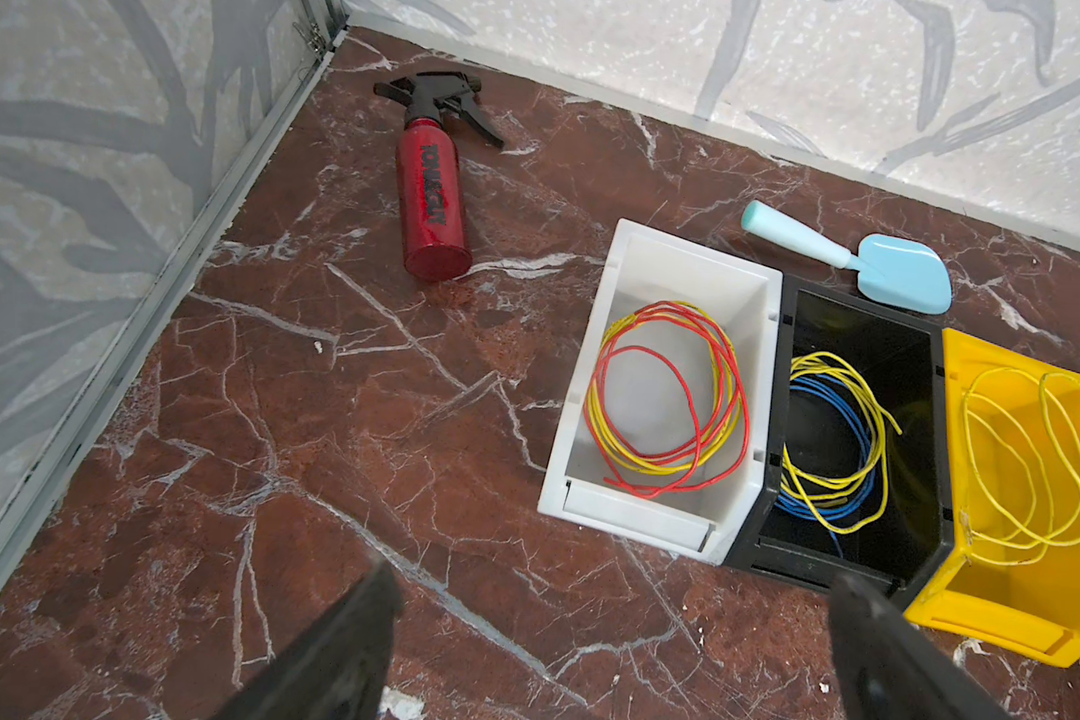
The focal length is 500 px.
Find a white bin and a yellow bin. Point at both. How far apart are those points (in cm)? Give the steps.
White bin: at (659, 268), depth ≈ 35.3 cm
Yellow bin: at (1043, 609), depth ≈ 34.3 cm
Offset across the image ≈ 34.5 cm
Depth offset = 35.3 - 34.3 = 1.0 cm
Straight-line distance = √(offset across the image² + depth offset²) = √(34.5² + 1.0²) = 34.5 cm
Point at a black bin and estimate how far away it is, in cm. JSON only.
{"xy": [886, 342], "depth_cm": 36.5}
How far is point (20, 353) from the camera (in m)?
0.314
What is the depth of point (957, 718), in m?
0.062
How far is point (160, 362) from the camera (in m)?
0.328
